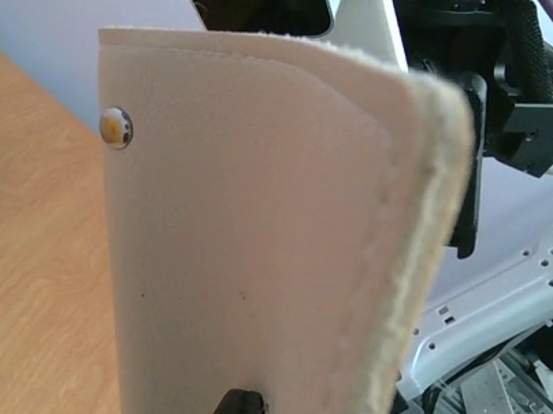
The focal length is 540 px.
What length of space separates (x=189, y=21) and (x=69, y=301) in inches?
15.20

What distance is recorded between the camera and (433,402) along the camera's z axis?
79.4 centimetres

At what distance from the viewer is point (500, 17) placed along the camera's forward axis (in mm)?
228

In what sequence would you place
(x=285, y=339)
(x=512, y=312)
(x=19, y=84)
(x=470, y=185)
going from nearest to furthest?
(x=285, y=339)
(x=470, y=185)
(x=512, y=312)
(x=19, y=84)

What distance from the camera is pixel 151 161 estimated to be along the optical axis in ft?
0.398

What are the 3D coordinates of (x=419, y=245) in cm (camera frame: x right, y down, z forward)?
(1.7, 0.5, 6.3)

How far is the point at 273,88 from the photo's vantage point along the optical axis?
0.089 meters

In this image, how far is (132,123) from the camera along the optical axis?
4.91 inches

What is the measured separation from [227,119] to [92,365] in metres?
0.392

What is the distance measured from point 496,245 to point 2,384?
0.620 meters

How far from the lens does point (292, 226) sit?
87 millimetres

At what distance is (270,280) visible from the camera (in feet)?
0.310

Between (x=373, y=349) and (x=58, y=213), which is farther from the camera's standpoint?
(x=58, y=213)

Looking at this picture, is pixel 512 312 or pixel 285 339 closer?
pixel 285 339

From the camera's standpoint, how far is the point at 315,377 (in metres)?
0.076

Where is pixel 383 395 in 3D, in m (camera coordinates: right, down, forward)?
(0.014, 0.024, 0.068)

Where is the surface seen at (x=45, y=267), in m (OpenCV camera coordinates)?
(-0.208, 0.054, 0.476)

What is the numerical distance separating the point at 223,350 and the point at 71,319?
1.267ft

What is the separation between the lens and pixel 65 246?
512 mm

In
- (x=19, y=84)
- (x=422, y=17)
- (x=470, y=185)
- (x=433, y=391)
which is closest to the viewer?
(x=470, y=185)

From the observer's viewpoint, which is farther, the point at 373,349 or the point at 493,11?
the point at 493,11

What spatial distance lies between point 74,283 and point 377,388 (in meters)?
0.467

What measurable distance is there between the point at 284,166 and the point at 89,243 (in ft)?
1.616
